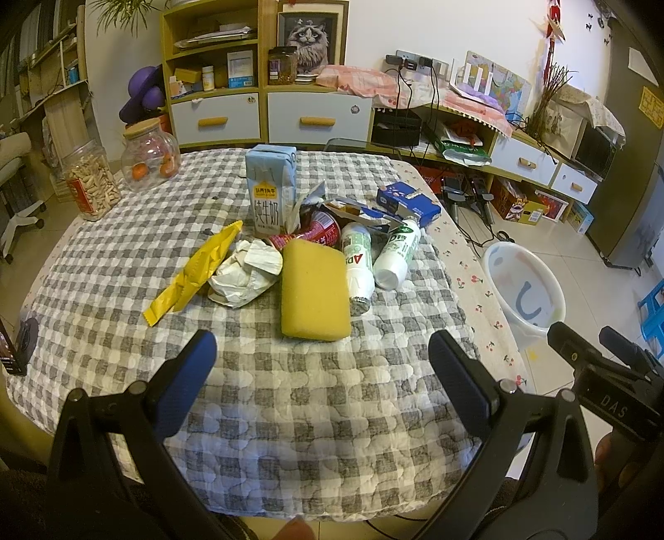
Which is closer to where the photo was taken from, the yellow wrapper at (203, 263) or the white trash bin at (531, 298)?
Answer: The yellow wrapper.
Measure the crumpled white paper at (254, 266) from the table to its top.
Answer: 0.060 m.
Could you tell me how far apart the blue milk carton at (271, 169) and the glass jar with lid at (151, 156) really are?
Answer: 0.324 m.
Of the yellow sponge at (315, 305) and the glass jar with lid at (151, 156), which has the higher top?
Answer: The glass jar with lid.
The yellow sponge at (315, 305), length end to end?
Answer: 0.086 m.
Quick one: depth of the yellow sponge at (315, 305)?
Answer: 0.207 m.
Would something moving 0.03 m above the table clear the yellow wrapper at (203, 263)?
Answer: No.
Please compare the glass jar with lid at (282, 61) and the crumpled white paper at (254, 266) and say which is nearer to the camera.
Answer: The crumpled white paper.
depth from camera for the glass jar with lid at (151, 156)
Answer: 0.384 m.
